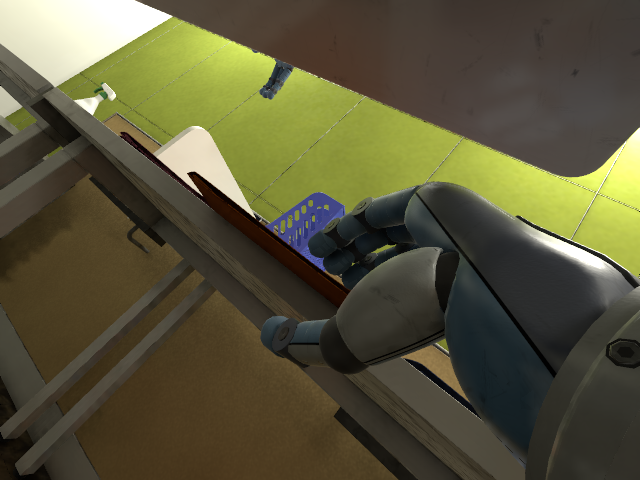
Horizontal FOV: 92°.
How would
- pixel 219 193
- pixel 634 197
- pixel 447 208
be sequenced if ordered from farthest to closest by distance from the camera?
1. pixel 634 197
2. pixel 219 193
3. pixel 447 208

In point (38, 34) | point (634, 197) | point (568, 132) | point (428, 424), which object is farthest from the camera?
point (38, 34)

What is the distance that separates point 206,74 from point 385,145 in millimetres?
1200

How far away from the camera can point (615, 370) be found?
3.9 cm

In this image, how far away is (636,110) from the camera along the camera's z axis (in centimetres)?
10.2

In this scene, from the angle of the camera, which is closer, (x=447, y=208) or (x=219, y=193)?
(x=447, y=208)

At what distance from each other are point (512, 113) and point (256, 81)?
73.15 inches

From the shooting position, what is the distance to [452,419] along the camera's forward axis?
8.55 inches

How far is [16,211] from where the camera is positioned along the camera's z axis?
19.33 inches

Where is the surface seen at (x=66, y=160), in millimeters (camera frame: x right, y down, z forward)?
(-419, -131, 509)

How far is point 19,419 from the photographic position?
0.87 metres

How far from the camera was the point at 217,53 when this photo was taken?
6.307ft

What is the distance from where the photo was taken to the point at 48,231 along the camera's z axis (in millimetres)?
1330

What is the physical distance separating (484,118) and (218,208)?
0.802 feet

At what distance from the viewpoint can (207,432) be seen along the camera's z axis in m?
0.88

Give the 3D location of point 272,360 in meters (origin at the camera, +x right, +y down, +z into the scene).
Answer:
(-0.148, 0.375, 0.958)

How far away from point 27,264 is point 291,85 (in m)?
1.46

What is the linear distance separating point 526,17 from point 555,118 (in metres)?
0.04

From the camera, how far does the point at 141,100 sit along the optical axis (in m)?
1.77

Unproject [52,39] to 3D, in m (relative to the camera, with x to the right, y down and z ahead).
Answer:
(-1.594, -1.195, 1.833)

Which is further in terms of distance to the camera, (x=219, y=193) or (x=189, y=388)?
(x=189, y=388)

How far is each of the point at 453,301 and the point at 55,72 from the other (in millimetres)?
2716

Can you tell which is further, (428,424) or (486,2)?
(428,424)
